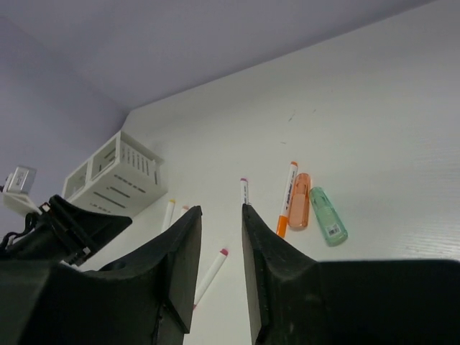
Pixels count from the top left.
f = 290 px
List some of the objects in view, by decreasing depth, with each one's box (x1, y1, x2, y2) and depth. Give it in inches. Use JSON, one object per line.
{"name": "white plastic basket", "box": [63, 132, 167, 217], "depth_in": 22.1}
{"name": "white marker", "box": [240, 178, 249, 204], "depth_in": 19.2}
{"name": "white marker", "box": [193, 249, 229, 309], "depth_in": 17.2}
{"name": "orange and white marker", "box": [277, 162, 298, 239], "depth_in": 15.9}
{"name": "orange bottle", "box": [288, 173, 310, 229], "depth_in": 15.1}
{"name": "green bottle", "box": [310, 187, 348, 247], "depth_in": 13.5}

